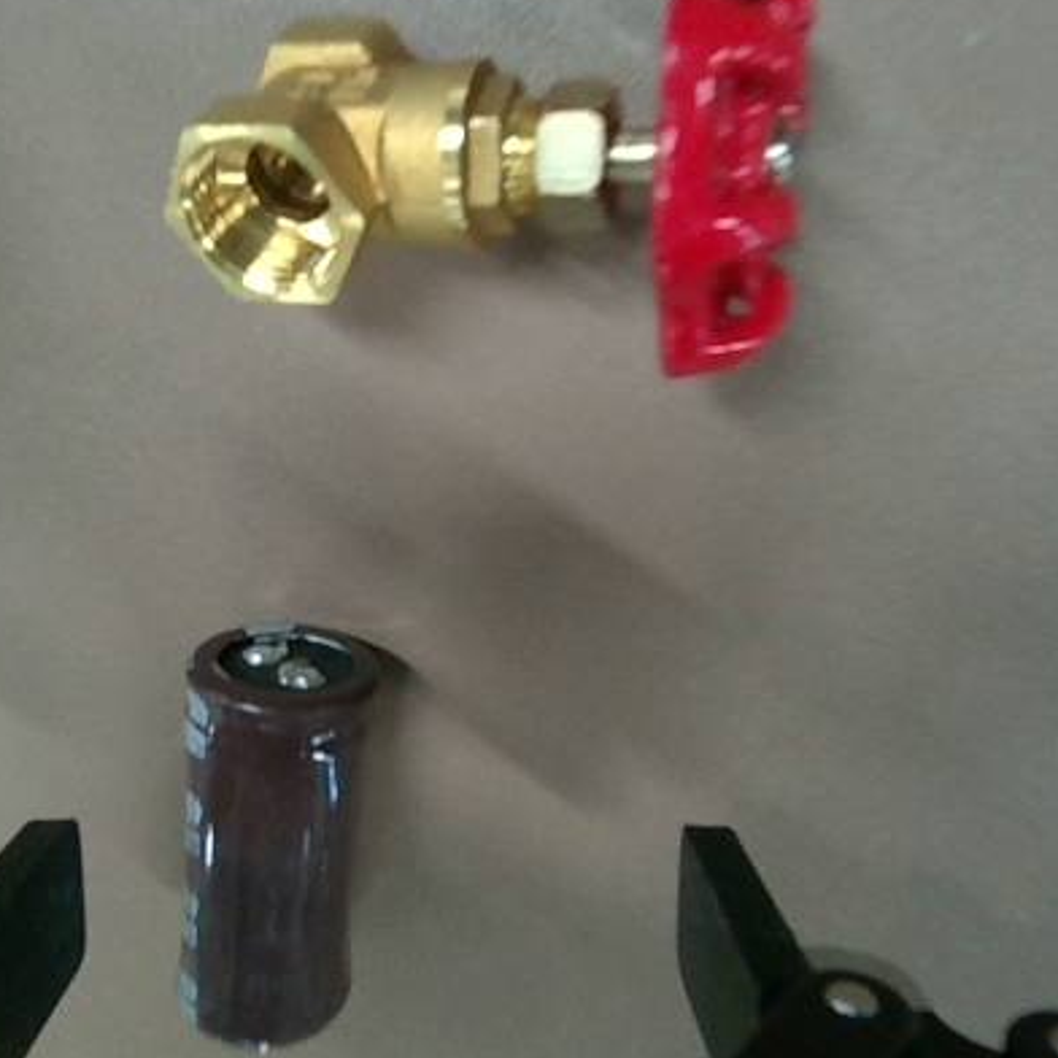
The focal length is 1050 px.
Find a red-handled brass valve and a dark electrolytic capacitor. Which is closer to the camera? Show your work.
Red-handled brass valve: pixel (363, 141), depth ≈ 12.4 cm
Dark electrolytic capacitor: pixel (279, 694), depth ≈ 15.8 cm
Depths: 12.4 < 15.8
Answer: red-handled brass valve
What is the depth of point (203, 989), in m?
0.166
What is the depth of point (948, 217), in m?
0.141
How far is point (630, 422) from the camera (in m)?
0.157
